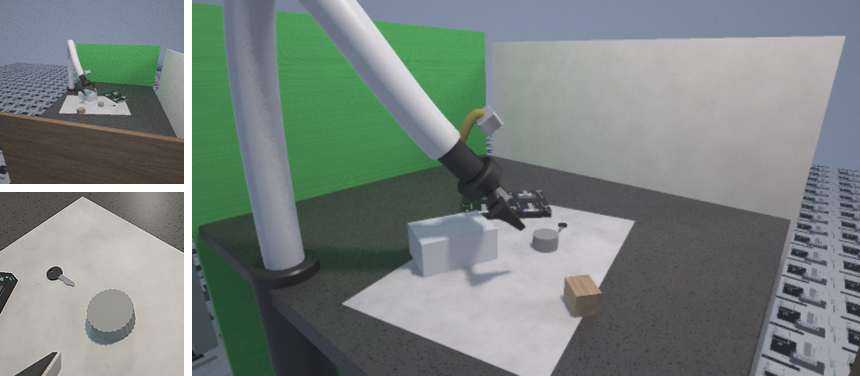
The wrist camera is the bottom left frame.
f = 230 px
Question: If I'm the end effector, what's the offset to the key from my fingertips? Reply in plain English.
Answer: Travel 0.096 metres to the left, 0.031 metres up and 0.153 metres forward.

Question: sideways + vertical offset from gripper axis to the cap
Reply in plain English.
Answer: 0.025 metres to the left and 0.002 metres up, then it's aligned.

